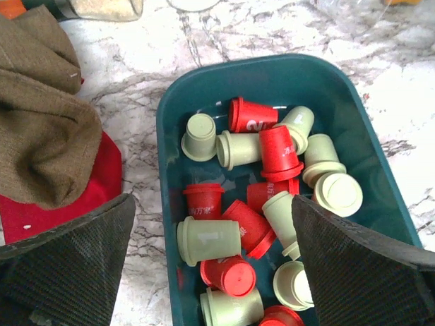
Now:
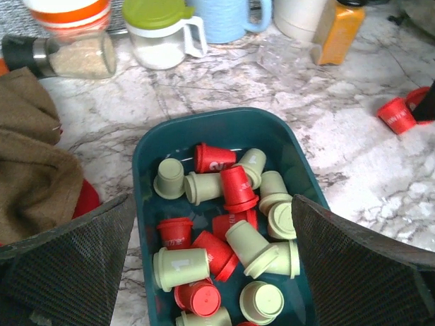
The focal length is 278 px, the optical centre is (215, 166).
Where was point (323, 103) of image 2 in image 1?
[390, 54]
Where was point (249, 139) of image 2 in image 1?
[296, 95]
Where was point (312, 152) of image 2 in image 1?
[370, 113]
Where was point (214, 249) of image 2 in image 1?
[247, 222]
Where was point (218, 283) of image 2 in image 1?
[250, 260]
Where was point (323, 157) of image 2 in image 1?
[384, 120]
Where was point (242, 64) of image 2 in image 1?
[290, 5]
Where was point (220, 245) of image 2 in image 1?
[255, 218]
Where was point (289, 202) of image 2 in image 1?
[341, 172]
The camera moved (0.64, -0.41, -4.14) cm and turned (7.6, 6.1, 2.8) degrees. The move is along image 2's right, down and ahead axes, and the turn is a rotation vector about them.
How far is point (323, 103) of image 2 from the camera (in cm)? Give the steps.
Same point in image 1: (390, 54)
Lens distortion: small
With the camera's turn undone = (390, 54) rotated by (-7.6, -6.1, -2.8) degrees = (341, 93)
Parallax in x = 341 - 323 = 18 px
Pixels from centre = 341 - 215 = 126 px
Depth = (focal length · move right - pixels from centre · move ahead) / parallax = (278 · 0.64 - 126 · (-4.14)) / 18 = (177.92 - (-521.64)) / 18 = 699.56 / 18 = 38.9 cm
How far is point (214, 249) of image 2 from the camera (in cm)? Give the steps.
Same point in image 1: (247, 222)
Lens distortion: small
With the camera's turn undone = (247, 222) rotated by (-7.6, -6.1, -2.8) degrees = (222, 260)
Parallax in y = 260 - 249 = 11 px
Pixels from centre = 260 - 166 = 94 px
Depth = (focal length · move down - pixels from centre · move ahead) / parallax = (278 · (-0.41) - 94 · (-4.14)) / 11 = (-113.98 - (-389.16)) / 11 = 275.18 / 11 = 25.0 cm
